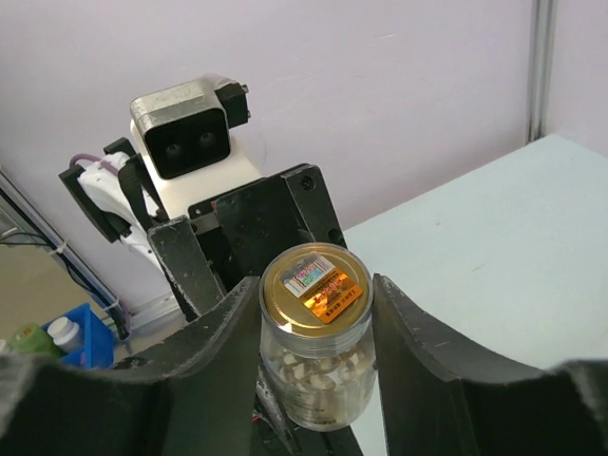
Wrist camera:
From the lens, pixel (247,186) is about 23.5 cm away.
As for pixel (75,179) and pixel (341,406), the farther away is pixel (75,179).
From the viewpoint of this photo, pixel (600,411) is 3.2 cm away.
The camera sees pixel (252,325) at a depth of 12.2 cm.
Between pixel (295,239) and pixel (473,232), the lens is nearest to pixel (295,239).
Pixel (295,239) and pixel (341,406) are 10.4 cm apart.
The vector from pixel (252,325) to pixel (247,186) has a length of 12.6 cm.
